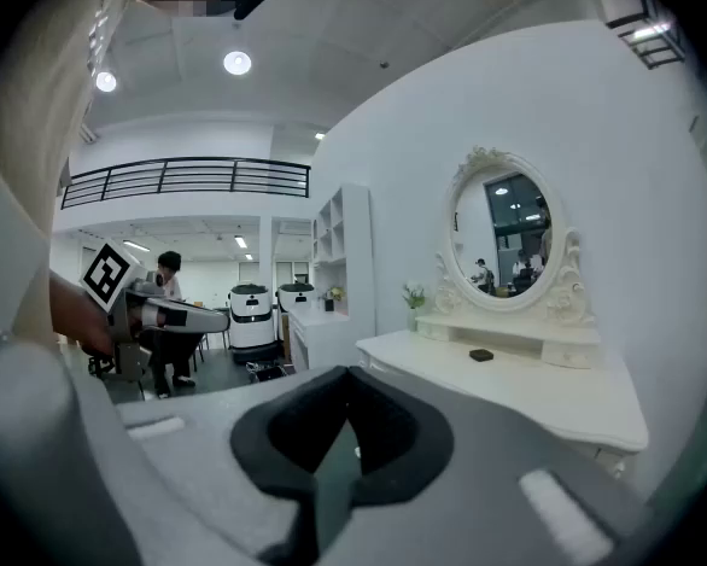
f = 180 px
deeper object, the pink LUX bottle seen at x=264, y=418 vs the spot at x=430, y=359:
not in view
